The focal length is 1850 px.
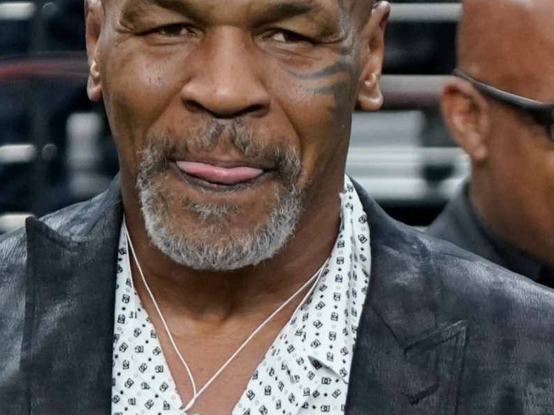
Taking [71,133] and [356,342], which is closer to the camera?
[356,342]

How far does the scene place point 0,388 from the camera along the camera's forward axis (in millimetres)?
2291

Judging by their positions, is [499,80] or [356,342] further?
[499,80]

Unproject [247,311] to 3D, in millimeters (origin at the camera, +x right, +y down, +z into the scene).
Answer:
(-39, 137, 2439)

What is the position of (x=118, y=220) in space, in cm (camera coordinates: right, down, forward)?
(-21, 2, 246)

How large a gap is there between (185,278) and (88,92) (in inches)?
10.7

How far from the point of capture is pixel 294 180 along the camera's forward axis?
2.32m

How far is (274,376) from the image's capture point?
234 centimetres

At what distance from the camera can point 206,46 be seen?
2.30 meters

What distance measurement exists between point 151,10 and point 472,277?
1.76ft

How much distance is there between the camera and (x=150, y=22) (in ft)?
7.59

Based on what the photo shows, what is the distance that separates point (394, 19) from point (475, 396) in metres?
3.37

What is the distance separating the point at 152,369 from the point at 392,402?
0.32 metres

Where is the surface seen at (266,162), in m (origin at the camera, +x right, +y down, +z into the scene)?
(-0.01, -0.06, 2.30)

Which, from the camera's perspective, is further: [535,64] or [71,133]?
[71,133]

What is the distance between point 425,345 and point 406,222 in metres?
3.42

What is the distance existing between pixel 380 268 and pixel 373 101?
238 mm

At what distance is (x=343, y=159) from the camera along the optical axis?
7.91 ft

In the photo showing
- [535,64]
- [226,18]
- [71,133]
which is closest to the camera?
[226,18]

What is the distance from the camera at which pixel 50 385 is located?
7.47ft

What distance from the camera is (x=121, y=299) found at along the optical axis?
2434 mm

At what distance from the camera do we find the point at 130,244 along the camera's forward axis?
2469mm

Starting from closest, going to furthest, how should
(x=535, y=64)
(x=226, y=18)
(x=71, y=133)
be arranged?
(x=226, y=18)
(x=535, y=64)
(x=71, y=133)
